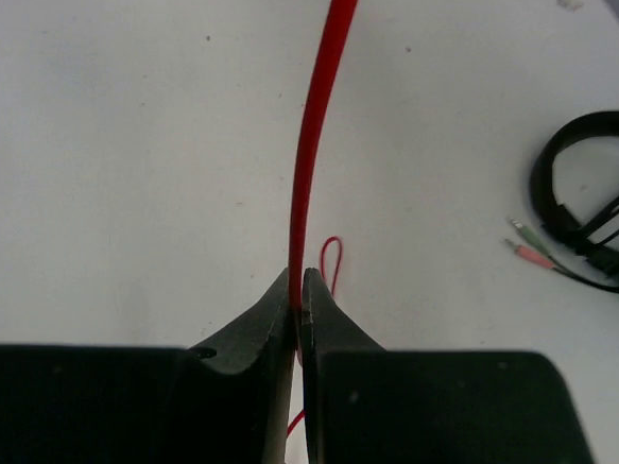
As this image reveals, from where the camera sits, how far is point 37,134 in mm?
383

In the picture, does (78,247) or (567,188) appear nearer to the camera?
(78,247)

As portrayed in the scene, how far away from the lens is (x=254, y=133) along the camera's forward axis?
398 mm

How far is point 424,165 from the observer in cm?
39.5

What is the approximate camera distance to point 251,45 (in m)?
0.443

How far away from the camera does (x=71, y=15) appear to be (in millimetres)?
443

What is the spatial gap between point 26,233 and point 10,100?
14.4cm

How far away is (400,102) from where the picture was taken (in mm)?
424

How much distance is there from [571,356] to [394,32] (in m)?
0.371

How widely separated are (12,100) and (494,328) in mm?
482

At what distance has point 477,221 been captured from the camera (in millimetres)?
375

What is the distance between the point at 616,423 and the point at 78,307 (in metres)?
0.426

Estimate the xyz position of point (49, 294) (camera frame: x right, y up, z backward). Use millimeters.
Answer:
(-203, -49, -326)

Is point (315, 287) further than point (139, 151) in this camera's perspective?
No

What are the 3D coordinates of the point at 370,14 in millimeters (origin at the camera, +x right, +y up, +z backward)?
(69, 250, -473)

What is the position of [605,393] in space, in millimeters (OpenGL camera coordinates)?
(235, -128, -321)

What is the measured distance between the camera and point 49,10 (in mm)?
444

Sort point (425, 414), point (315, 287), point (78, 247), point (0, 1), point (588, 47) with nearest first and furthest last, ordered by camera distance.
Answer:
1. point (425, 414)
2. point (315, 287)
3. point (78, 247)
4. point (0, 1)
5. point (588, 47)

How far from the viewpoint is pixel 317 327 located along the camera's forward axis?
92 millimetres

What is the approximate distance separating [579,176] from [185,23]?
43.8 centimetres

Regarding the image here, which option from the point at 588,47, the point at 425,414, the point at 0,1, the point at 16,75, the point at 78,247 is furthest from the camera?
the point at 588,47

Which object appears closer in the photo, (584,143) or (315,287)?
(315,287)

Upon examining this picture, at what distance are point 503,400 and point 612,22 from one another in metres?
0.642
